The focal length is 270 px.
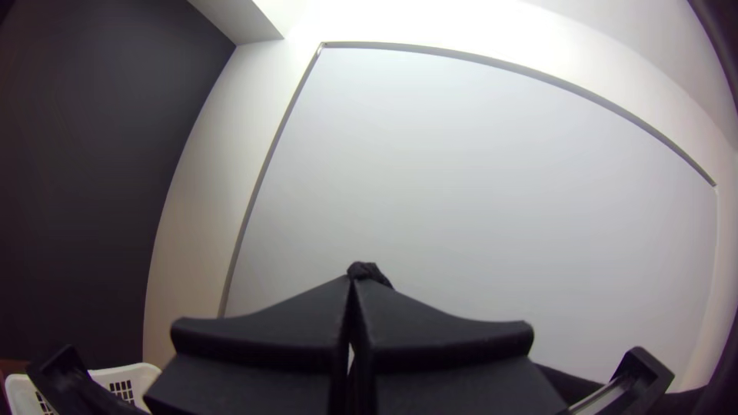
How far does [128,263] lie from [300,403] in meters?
1.382

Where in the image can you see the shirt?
(369, 270)

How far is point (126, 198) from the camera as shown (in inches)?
34.19

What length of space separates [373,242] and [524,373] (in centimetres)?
64.6

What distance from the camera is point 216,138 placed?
1001mm

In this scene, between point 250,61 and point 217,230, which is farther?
point 250,61

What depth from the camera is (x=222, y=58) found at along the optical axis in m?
1.104

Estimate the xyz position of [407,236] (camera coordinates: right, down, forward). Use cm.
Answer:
(14.1, 6.0, 65.1)

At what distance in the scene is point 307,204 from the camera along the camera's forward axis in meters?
0.768

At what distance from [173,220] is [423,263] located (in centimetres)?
106.2

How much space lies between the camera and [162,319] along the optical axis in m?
0.945

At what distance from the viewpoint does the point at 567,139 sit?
1.744 ft

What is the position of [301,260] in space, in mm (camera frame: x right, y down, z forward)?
(-139, 136, 739)

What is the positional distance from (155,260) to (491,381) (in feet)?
4.624

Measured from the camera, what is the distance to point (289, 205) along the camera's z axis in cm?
79.2

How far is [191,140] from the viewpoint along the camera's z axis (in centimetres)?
108.3

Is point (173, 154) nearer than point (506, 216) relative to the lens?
No

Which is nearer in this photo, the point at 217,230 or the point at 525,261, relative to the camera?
the point at 525,261
